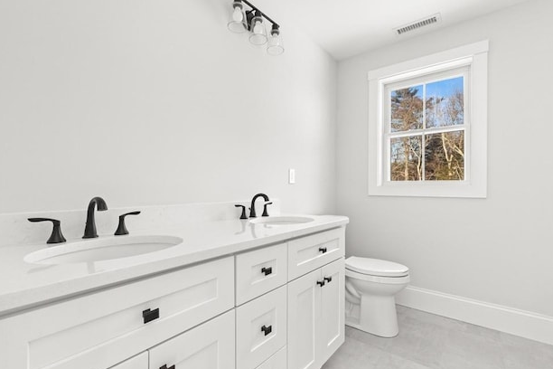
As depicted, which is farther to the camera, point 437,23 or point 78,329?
point 437,23

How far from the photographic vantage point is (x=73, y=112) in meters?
1.04

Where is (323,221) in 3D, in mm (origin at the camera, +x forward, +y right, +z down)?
(1529, 268, 211)

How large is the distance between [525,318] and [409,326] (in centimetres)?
78

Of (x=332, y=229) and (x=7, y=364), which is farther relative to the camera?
(x=332, y=229)

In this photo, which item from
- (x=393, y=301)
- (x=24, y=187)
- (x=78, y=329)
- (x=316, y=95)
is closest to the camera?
(x=78, y=329)

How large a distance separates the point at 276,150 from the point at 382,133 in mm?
1253

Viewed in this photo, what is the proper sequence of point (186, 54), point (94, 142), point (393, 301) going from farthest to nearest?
point (393, 301) > point (186, 54) > point (94, 142)

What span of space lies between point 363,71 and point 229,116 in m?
1.70

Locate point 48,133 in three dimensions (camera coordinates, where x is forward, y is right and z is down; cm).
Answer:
(97, -84, -19)

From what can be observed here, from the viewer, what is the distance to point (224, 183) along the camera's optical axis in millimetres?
1623

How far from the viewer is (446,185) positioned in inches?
88.7

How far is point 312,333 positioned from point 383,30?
240 centimetres

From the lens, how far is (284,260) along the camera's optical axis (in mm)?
1162

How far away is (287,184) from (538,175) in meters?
1.78

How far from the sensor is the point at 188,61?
4.72ft

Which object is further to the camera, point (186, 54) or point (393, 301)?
point (393, 301)

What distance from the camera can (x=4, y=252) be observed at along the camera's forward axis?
772 millimetres

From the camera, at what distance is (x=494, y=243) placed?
203 cm

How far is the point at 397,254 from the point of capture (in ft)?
8.05

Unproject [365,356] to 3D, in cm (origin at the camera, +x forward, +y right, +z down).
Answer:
(167, 56, 108)

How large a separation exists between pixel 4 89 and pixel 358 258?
90.8 inches

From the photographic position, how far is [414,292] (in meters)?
2.35
